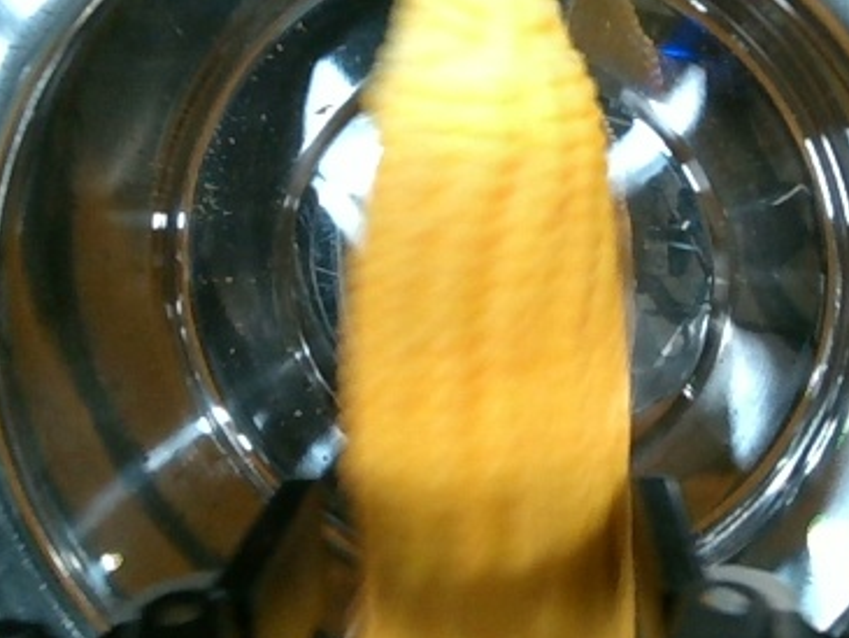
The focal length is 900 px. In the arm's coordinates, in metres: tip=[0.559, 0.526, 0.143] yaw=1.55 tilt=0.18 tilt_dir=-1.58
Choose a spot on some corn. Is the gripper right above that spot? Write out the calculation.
Corn: at (484, 278)
Going straight down, the gripper lands at: (479, 515)
Offset right in the image ≈ 0.001 m
Offset up in the image ≈ 0.043 m
Image right, in the arm's axes = (cos(yaw), sin(yaw)) = (cos(1.55), sin(1.55)) = (0.021, 1.000)
Image up, in the arm's axes = (-sin(yaw), cos(yaw)) = (-1.000, 0.021)
Move = offset right × image right + offset up × image up = 0.001 × (0.021, 1.000) + 0.043 × (-1.000, 0.021) = (-0.043, 0.002) m
New position = tip + move = (0.559, 0.526) + (-0.043, 0.002) = (0.516, 0.528) m
Distance to move = √((-0.043)² + 0.002²) = 0.043 m
Lined up (within 0.02 m)? 0.043 ≥ 0.02, so no
